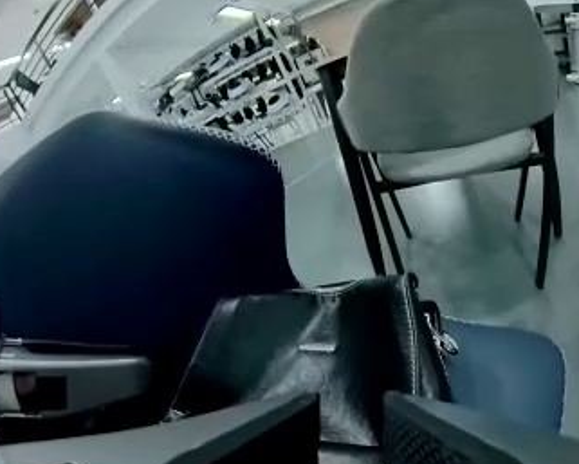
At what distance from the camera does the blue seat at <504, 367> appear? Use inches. 7.9 in.
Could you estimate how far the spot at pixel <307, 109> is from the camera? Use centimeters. 334.8 cm from the camera.
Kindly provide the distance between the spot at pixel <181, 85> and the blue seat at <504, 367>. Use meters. I'd say 4.010 m.
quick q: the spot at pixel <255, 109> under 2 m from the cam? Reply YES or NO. NO
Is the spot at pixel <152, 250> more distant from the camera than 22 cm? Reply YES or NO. YES
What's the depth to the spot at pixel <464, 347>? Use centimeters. Its depth is about 24.3 cm.
